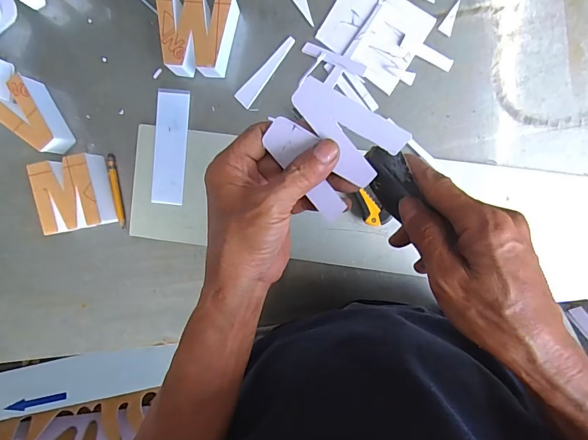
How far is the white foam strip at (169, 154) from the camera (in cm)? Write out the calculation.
Edges: (175, 90), (166, 204)
Physical size: about 13.9 cm
Apparent size = sqrt((175 - 166)^2 + (204 - 90)^2) = 114 px
Focal length: about 390 px
Distance from the camera = focal length * physical size / apparent size = 390 * 13.9 / 114 = 47.6 cm
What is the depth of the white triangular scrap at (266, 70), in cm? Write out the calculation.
Edges: (289, 36), (241, 105)
Physical size: about 9.9 cm
Apparent size = sqrt((289 - 241)^2 + (105 - 36)^2) = 84 px
Distance from the camera = focal length * physical size / apparent size = 390 * 9.9 / 84 = 46.0 cm
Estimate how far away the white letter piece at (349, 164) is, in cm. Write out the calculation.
Edges: (291, 98), (376, 176)
Physical size: about 8.2 cm
Apparent size = sqrt((376 - 291)^2 + (176 - 98)^2) = 115 px
Distance from the camera = focal length * physical size / apparent size = 390 * 8.2 / 115 = 27.8 cm
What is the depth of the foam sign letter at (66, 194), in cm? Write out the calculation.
Edges: (34, 201), (110, 184)
Physical size: about 9.3 cm
Apparent size = sqrt((110 - 34)^2 + (201 - 184)^2) = 78 px
Distance from the camera = focal length * physical size / apparent size = 390 * 9.3 / 78 = 46.5 cm
